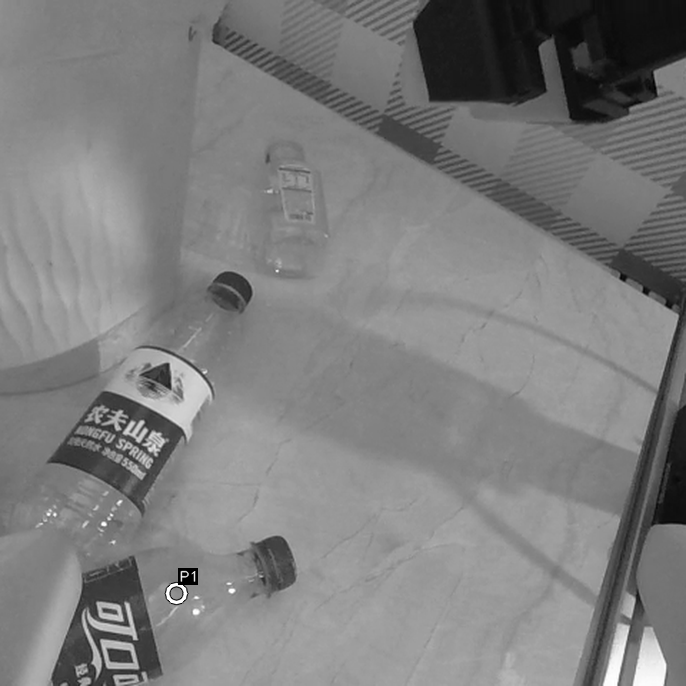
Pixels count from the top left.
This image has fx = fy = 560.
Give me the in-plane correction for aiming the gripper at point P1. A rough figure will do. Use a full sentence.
To center point P1 on the tool axis, the gripper moves 4 inches left and 7 inches down.
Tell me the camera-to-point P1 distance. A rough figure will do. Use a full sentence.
Point P1 has a depth from the camera of 12 inches.
